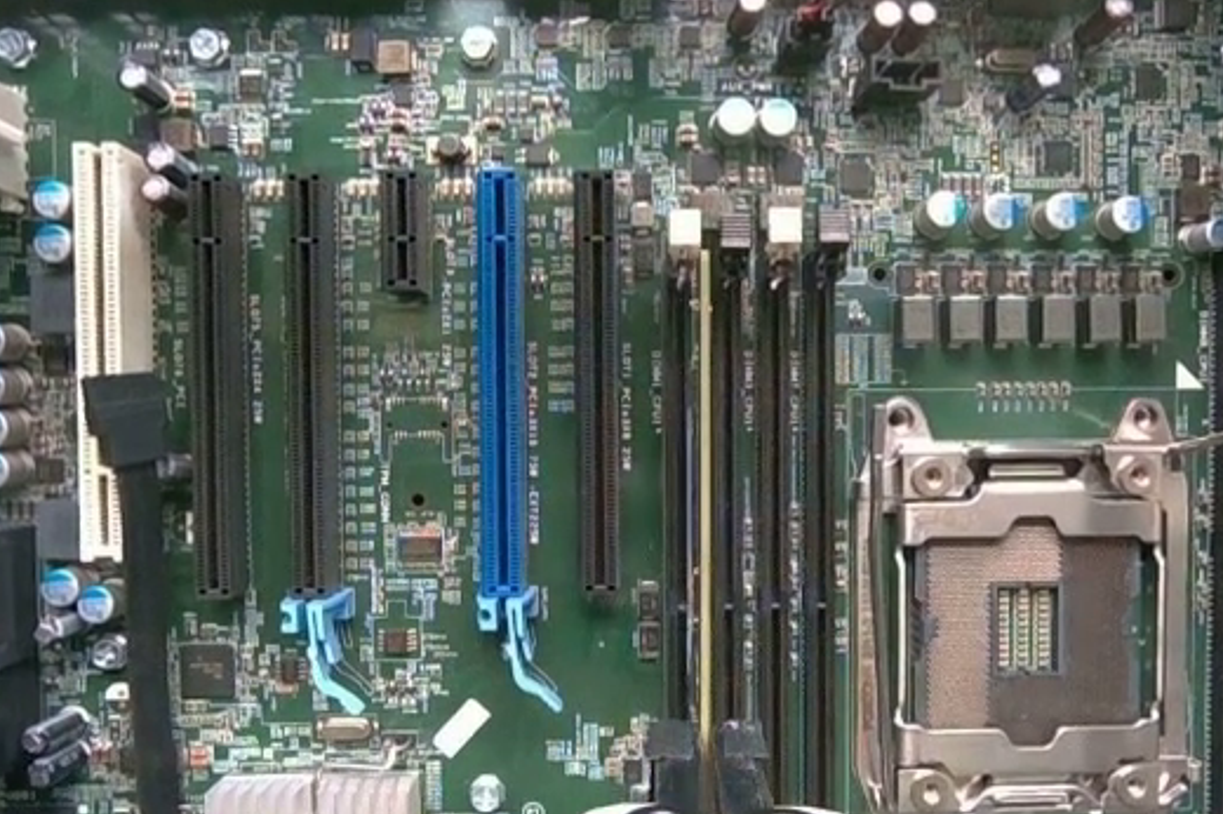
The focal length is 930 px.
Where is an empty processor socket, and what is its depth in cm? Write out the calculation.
Position in the image: (1031, 617)
Edges: (854, 623), (1188, 623)
Apparent size = 1188 - 854 = 334 px
Physical size: about 7.7 cm
Distance = focal length * physical size / apparent size = 930 * 7.7 / 334 = 21.4 cm
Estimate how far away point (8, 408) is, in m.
0.198
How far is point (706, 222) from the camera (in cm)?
20.3
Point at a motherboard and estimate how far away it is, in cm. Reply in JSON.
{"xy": [431, 452], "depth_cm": 20.5}
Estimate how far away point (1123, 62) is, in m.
0.207
